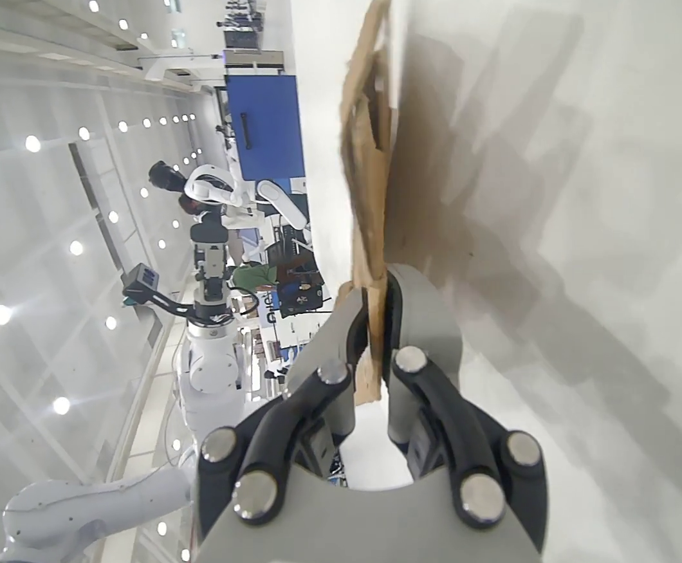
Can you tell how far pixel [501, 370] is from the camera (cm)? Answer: 13.3 centimeters
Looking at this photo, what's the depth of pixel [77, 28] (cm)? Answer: 454.1 centimeters
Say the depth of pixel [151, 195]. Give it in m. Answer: 6.415 meters
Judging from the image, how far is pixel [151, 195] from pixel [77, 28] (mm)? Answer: 2800 millimeters
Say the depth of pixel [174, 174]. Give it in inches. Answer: 92.8 inches
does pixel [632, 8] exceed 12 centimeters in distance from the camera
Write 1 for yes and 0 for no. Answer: 0
